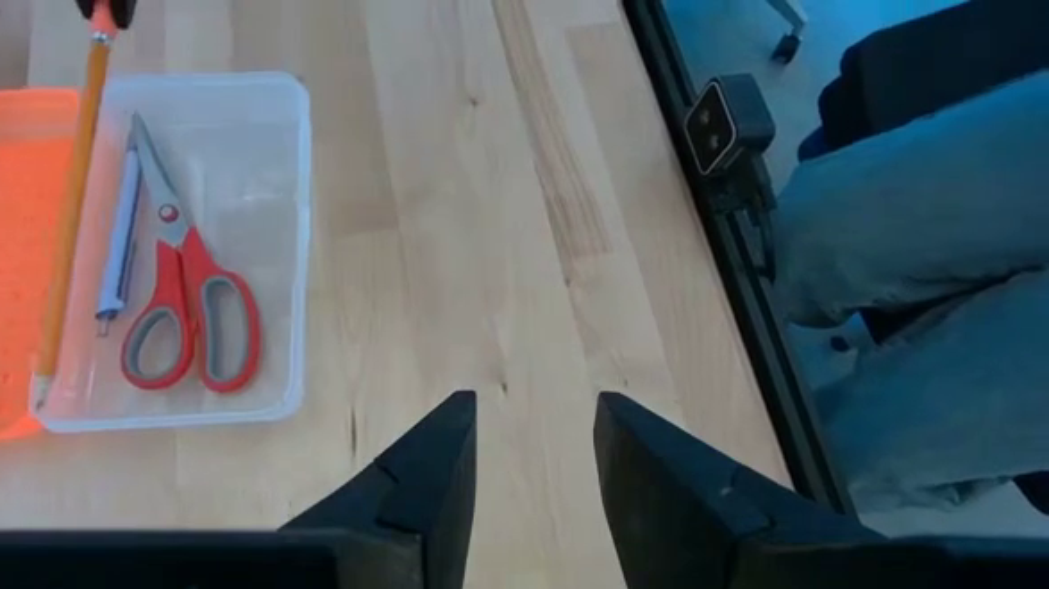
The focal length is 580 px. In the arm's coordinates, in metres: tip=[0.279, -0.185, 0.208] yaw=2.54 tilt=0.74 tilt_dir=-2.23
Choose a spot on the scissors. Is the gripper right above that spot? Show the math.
Scissors: pixel (193, 277)
Spot straight below the gripper: (485, 518)
Offset right in the image ≈ -0.172 m
Offset up in the image ≈ 0.134 m
Image right, in the arm's axes = (cos(yaw), sin(yaw)) = (cos(2.54), sin(2.54)) = (-0.824, 0.566)
Image up, in the arm's axes = (-sin(yaw), cos(yaw)) = (-0.566, -0.824)
Move = offset right · image right + offset up · image up = -0.172 · (-0.824, 0.566) + 0.134 · (-0.566, -0.824) = (0.066, -0.208) m
New position = tip + move = (0.279, -0.185) + (0.066, -0.208) = (0.345, -0.393) m
Distance to move = √(0.066² + (-0.208)²) = 0.218 m
Lined up (within 0.02 m)? 0.218 ≥ 0.02, so no
